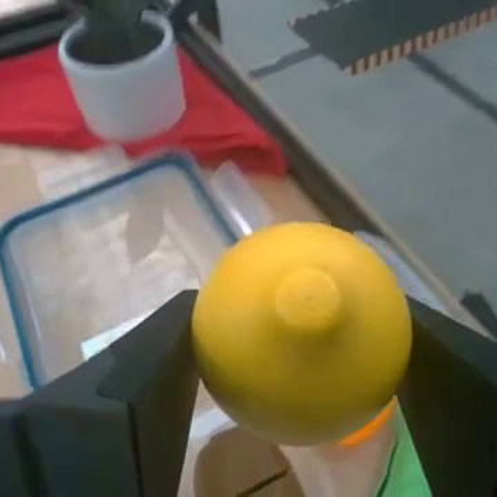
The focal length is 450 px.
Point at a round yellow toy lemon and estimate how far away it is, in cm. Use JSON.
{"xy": [301, 318], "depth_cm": 7.5}
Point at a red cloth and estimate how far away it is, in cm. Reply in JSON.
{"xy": [0, 102], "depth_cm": 44.6}
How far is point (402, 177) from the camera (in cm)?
149.0
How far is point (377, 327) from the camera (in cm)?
8.1
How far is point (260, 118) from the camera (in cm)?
39.6
